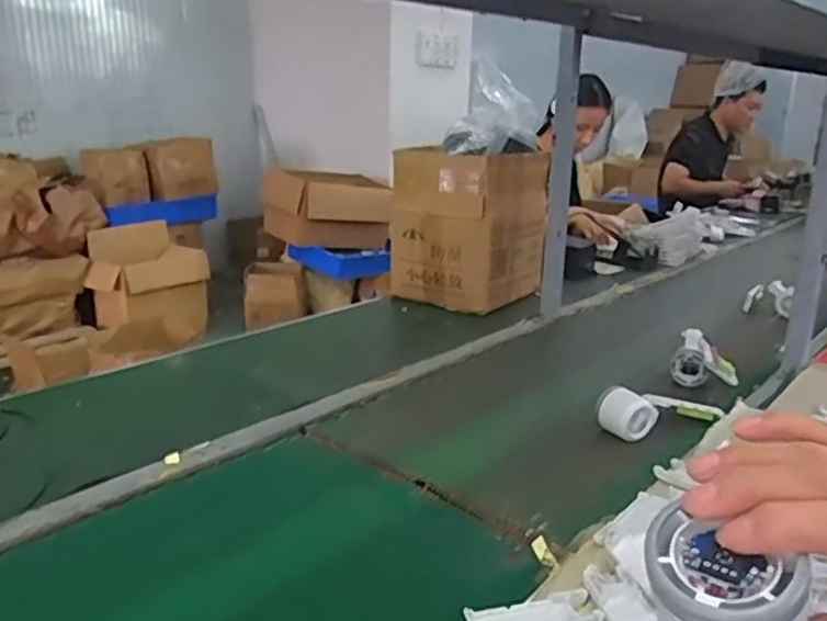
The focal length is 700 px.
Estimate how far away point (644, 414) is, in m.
0.90
